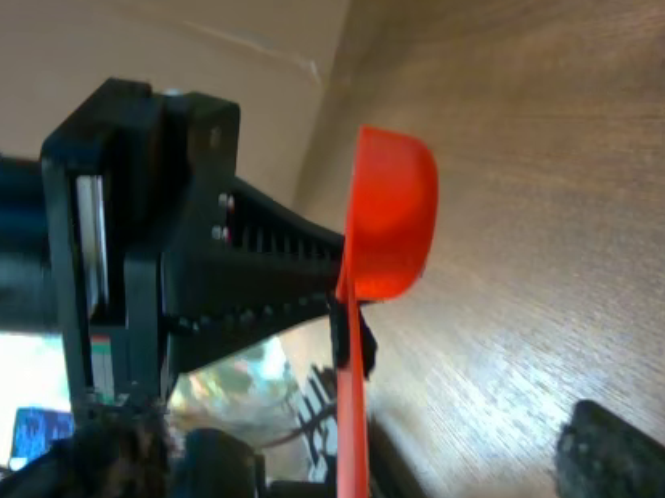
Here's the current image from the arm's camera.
Prompt: How far away does the scoop near [392, 209] sit from the point where this was shot, in cm? Format: JSON
Response: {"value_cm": 15.6}

Prompt: Give the two-axis move, ignoring depth, that centers the gripper on the scoop near [392, 209]. [cm] Format: JSON Positive means right and down.
Response: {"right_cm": 0.6, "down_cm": -1.2}

